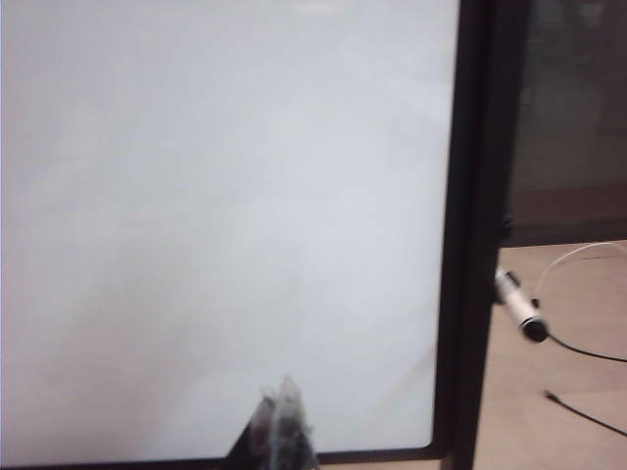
Prompt: What is the projected distance from the fingertips to the pen at <514, 304> along the approach direction? Tell me briefly.
Response: I'd say 17.4 centimeters.

Prompt: How far does the hand have to reach forward to get level with the whiteboard at <216, 196>? Tell me briefly.
Response: 21.3 centimeters.

Prompt: Check whether the end effector's approach axis comes within 4 centimeters of the whiteboard at <216, 196>.
Response: nope

Prompt: Could you work out how far sideways the hand has to go to line up with the pen at <514, 304>? Tell me briefly.
Response: 13.8 centimeters to the right, more or less.

